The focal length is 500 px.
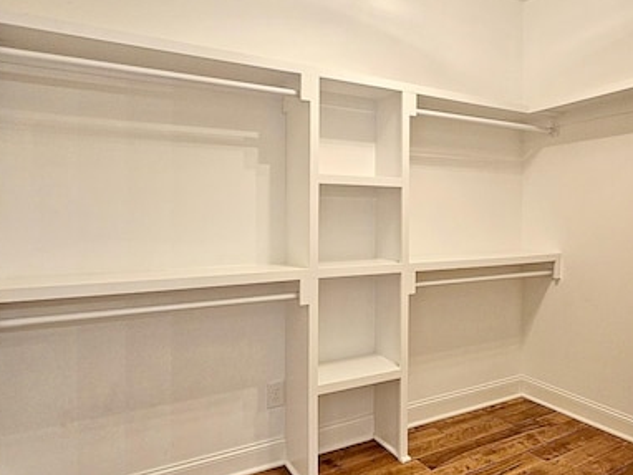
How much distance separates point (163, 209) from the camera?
7.84ft

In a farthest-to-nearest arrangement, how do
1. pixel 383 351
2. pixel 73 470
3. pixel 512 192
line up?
pixel 512 192 > pixel 383 351 > pixel 73 470

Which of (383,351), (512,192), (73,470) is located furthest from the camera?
(512,192)

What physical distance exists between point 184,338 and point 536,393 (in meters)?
2.38

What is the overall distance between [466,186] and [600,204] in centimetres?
81

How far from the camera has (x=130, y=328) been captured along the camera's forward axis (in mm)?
2307

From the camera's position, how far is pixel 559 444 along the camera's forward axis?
2619 millimetres

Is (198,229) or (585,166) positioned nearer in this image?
(198,229)

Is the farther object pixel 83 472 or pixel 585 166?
pixel 585 166

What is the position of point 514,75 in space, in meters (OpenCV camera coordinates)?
(1.38, -1.11, 3.42)

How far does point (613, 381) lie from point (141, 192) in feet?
9.10

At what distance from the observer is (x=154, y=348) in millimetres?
2347

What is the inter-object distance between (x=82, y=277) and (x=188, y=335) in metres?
0.53

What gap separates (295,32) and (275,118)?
48 cm

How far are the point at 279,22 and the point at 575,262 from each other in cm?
222

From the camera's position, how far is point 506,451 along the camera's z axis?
258 centimetres

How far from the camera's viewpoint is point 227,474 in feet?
8.09

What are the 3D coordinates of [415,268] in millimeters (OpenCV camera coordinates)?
(526, 171, 2584)

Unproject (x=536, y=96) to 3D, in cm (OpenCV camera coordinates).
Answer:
(150, -95, 333)

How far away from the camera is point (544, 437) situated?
2711mm

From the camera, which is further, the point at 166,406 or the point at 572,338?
the point at 572,338

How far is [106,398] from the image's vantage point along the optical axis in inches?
88.8

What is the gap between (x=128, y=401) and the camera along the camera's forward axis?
7.53ft
